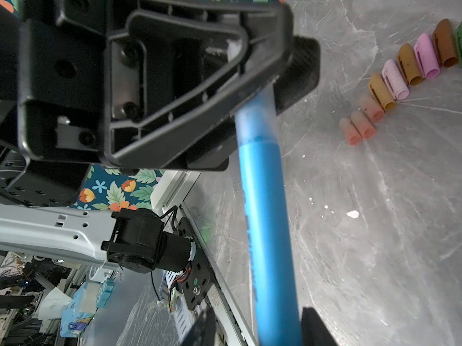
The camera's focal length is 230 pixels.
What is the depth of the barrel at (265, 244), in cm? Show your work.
Physical size ~ 1.4 cm
Edge pixels: (249, 247), (290, 242)
Size in the image = sqrt((290 - 249)**2 + (247 - 242)**2) = 41 px
Distance = focal length * physical size / size in the image = 230 * 1.4 / 41 = 7.9 cm
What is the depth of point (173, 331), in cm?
40.9
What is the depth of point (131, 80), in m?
0.096
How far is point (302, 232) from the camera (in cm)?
30.2
